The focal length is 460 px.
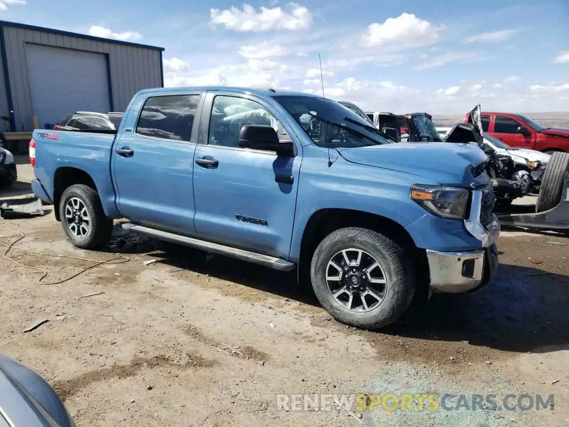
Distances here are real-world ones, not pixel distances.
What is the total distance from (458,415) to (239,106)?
10.1 ft

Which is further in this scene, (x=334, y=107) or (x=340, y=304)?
(x=334, y=107)

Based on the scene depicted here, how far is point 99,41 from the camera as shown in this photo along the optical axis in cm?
2191

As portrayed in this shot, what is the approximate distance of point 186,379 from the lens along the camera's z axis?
3.01m

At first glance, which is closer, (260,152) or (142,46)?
(260,152)

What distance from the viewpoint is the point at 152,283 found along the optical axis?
470cm

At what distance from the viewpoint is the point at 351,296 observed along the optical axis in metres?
3.72

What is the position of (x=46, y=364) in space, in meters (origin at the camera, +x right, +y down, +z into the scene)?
(-1.64, 1.04, 3.14)

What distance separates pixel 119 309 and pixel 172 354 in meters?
1.01

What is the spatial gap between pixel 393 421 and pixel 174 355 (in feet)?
5.19

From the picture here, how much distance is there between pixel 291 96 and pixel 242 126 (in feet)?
1.89

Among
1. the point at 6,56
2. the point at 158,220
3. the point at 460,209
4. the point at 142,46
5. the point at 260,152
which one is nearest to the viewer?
the point at 460,209

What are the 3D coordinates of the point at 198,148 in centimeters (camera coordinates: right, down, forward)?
(-83, -63, 442)

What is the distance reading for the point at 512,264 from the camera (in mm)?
5527

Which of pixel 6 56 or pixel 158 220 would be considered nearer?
pixel 158 220

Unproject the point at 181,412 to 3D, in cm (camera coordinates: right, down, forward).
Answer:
(-60, 116, 266)

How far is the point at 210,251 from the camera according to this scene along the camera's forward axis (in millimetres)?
4375

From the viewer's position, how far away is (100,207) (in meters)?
5.50

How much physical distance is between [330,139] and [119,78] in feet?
71.9

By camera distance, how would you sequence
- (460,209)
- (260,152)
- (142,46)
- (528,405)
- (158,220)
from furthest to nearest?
(142,46) → (158,220) → (260,152) → (460,209) → (528,405)

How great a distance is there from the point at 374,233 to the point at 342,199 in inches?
14.2

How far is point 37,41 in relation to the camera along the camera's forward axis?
19.6 m

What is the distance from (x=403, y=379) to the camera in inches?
120
